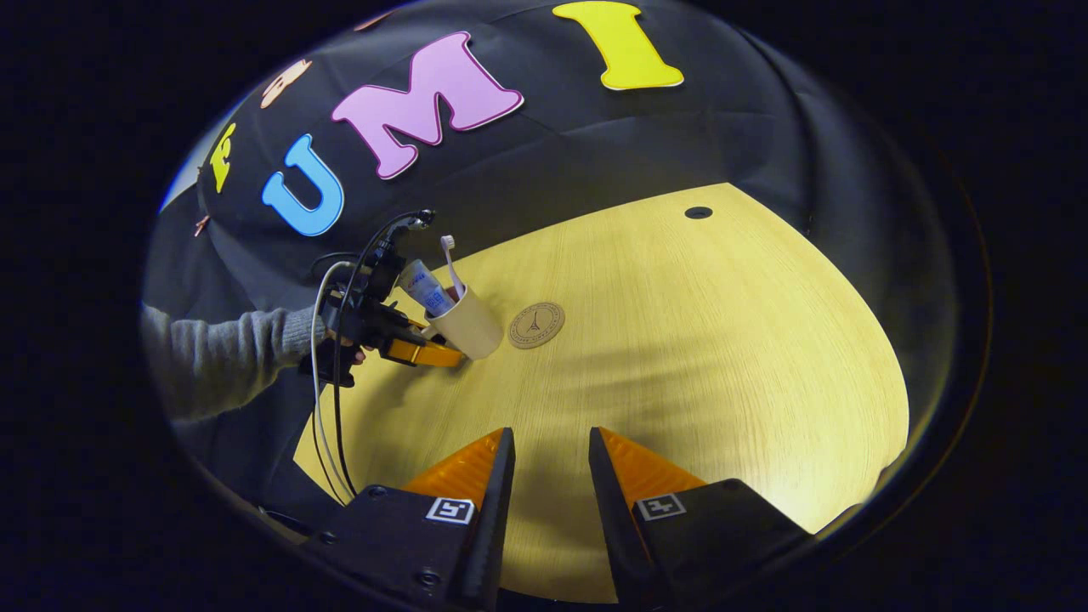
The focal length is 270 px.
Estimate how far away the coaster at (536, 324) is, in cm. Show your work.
True size: about 9.1 cm
Edges: (510, 341), (562, 309)
Apparent size = sqrt((562 - 510)^2 + (341 - 309)^2) = 61 px
Distance = focal length * true size / apparent size = 270 * 9.1 / 61 = 40.3 cm
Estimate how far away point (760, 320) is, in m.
0.227
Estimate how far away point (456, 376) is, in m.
0.385
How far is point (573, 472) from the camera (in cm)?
21.1
